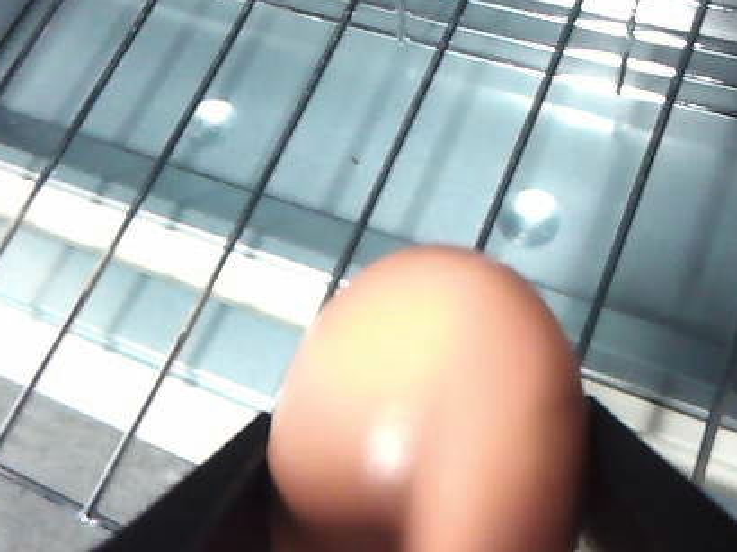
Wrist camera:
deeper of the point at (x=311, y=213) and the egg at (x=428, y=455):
the point at (x=311, y=213)
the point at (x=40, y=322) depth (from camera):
221 mm
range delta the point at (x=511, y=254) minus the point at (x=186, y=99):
-45 mm
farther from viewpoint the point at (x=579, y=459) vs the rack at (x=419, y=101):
the rack at (x=419, y=101)
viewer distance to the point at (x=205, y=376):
201 mm
